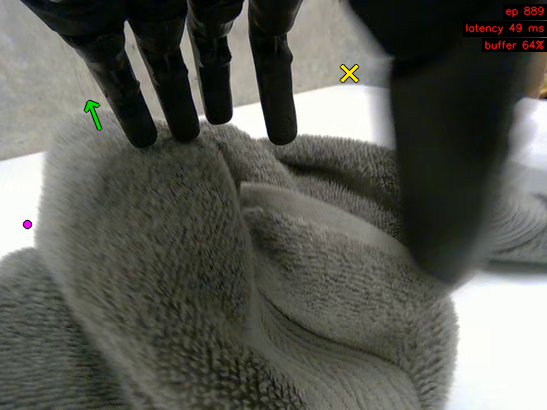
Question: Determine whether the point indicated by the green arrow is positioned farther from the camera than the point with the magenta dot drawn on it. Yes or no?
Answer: yes

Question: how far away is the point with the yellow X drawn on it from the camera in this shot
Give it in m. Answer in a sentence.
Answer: The camera is separated from the point with the yellow X drawn on it by 0.957 m.

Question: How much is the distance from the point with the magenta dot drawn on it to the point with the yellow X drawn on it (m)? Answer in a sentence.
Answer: The real-world distance between the point with the magenta dot drawn on it and the point with the yellow X drawn on it is approximately 0.866 m.

